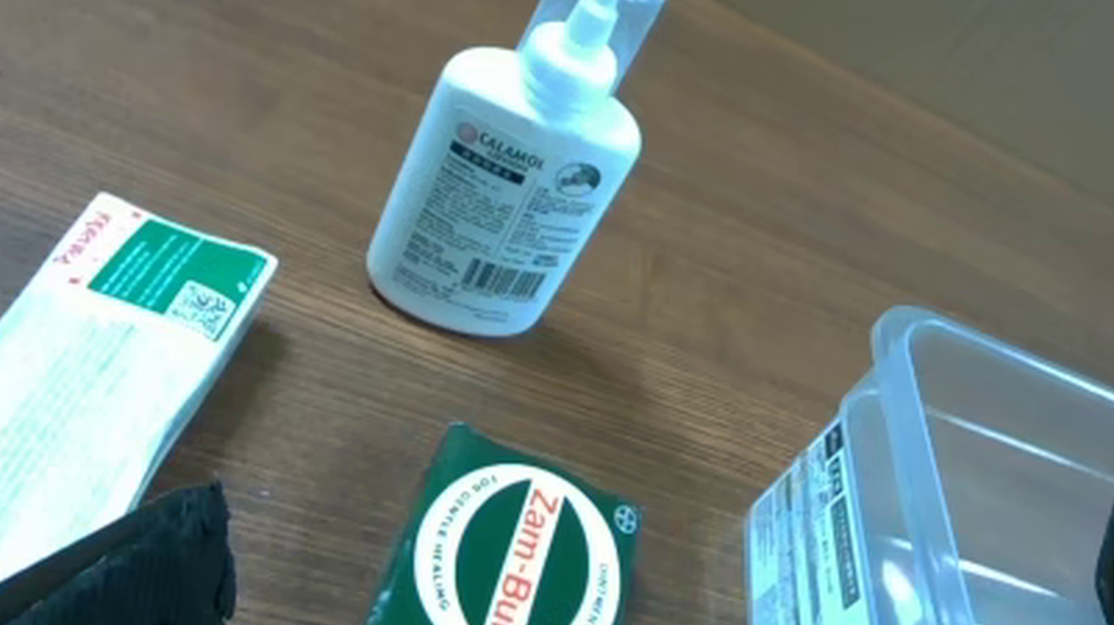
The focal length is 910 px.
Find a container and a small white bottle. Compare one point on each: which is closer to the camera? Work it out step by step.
Container: at (987, 445), depth ≈ 30.2 cm
Small white bottle: at (523, 151), depth ≈ 25.9 cm
Compare the depths: 25.9 < 30.2
Closer to the camera: small white bottle
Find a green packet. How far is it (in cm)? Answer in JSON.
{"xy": [512, 559], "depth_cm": 23.1}
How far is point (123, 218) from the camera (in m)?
0.24
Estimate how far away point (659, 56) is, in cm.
52.6
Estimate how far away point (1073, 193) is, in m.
0.70
